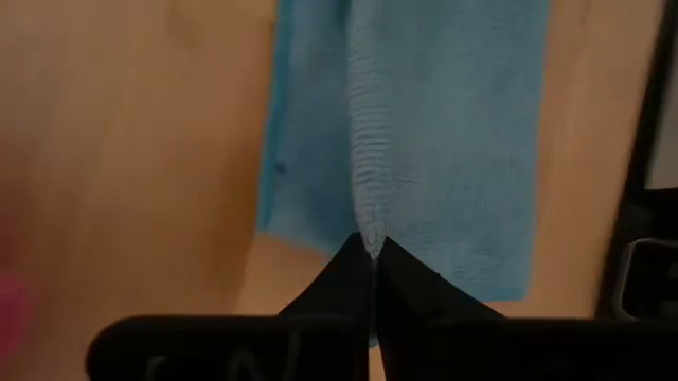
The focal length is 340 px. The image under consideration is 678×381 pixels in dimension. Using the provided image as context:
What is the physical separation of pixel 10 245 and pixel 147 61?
0.233 ft

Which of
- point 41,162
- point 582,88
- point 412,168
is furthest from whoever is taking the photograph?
point 582,88

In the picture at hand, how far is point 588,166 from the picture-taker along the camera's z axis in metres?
0.184

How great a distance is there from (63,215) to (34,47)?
2.04 inches

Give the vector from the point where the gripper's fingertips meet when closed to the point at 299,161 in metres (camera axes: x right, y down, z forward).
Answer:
(-0.026, -0.031, 0.021)

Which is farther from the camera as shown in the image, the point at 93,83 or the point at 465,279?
the point at 465,279

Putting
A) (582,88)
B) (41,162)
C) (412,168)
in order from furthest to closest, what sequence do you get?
(582,88) → (412,168) → (41,162)

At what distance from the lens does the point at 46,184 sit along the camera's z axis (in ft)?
0.348

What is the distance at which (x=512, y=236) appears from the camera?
0.549 feet

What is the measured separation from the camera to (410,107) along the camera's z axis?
144 millimetres

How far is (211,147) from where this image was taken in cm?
12.1

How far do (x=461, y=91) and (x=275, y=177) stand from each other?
0.298 feet

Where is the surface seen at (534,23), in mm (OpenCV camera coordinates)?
(93, -82, 164)

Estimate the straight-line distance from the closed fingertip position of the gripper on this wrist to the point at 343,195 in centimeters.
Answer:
3.3

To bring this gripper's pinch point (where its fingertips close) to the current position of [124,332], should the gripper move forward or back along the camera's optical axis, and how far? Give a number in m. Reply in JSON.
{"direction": "back", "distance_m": 0.076}

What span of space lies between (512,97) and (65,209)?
18.5 centimetres

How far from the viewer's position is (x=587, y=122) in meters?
0.182

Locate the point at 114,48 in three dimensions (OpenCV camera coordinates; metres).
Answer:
(-0.074, -0.047, 0.110)

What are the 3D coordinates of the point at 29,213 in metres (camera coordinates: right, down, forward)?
(-0.097, 0.006, 0.105)

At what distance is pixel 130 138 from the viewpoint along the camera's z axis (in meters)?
0.113

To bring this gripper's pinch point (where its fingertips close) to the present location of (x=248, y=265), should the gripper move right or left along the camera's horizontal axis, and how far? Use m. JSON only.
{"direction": "left", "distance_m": 0.045}

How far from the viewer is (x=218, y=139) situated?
12.2cm

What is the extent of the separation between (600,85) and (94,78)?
9.15 inches

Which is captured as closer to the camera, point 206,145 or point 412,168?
point 206,145

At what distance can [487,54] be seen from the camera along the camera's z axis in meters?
0.156
